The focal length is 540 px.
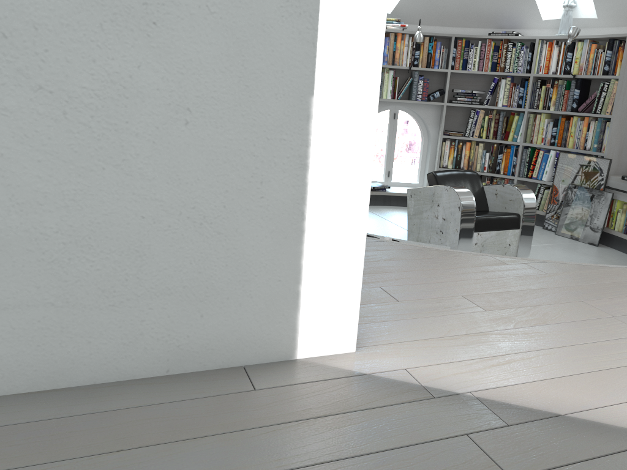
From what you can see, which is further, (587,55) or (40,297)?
(587,55)

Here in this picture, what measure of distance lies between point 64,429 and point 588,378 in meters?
1.19

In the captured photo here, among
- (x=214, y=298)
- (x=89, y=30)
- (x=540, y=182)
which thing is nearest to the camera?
(x=89, y=30)

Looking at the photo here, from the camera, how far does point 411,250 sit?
2.33 m

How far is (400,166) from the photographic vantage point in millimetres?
33729

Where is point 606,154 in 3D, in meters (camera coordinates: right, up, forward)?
(2.93, 0.64, 5.44)

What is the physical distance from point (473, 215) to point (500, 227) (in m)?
0.35

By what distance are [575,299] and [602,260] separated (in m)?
3.51

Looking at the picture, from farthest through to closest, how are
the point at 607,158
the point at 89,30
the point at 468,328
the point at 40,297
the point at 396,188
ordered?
the point at 396,188
the point at 607,158
the point at 468,328
the point at 40,297
the point at 89,30

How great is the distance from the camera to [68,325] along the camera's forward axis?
1117mm

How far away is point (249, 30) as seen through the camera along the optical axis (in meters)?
1.10

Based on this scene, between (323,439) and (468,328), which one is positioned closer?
(323,439)

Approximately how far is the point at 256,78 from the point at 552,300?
1.31 metres

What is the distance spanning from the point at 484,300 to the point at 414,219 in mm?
2964

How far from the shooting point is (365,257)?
7.17 ft

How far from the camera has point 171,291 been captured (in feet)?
3.86

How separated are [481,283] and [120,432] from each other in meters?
1.38

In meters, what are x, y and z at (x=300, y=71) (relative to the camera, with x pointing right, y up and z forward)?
(-0.03, 0.31, 1.16)

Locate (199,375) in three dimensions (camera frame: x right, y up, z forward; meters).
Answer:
(-0.26, -0.36, 1.23)

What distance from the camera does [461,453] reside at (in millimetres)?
1020

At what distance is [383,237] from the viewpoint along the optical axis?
9.87ft

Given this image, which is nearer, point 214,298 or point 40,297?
point 40,297

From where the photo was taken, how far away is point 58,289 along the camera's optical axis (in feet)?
3.59
